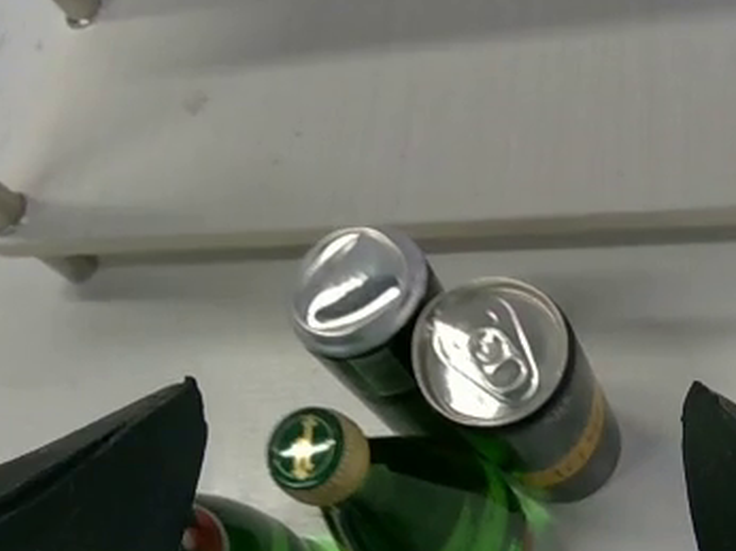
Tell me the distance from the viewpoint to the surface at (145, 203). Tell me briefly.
From where the picture was taken, the surface at (145, 203) is about 48.8 centimeters away.
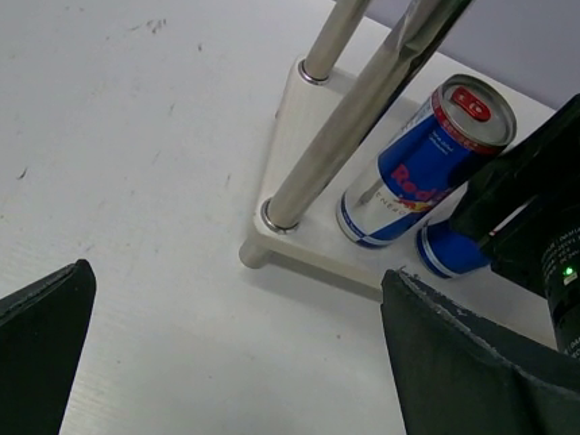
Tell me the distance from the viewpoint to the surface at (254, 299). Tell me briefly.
From where the picture was taken, the surface at (254, 299) is about 41.3 centimeters away.
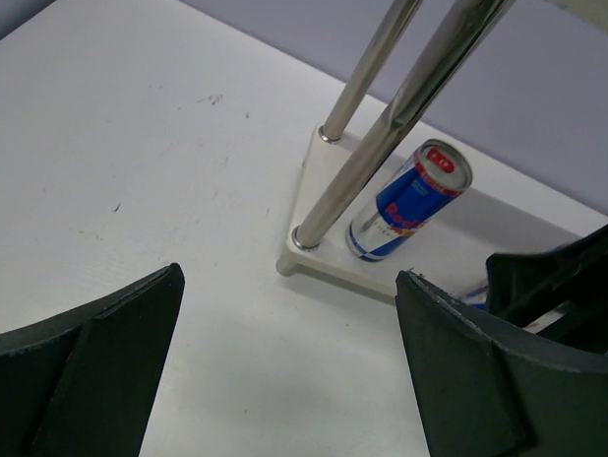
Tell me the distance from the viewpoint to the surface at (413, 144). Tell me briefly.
From where the picture was taken, the surface at (413, 144) is about 63.1 centimeters away.
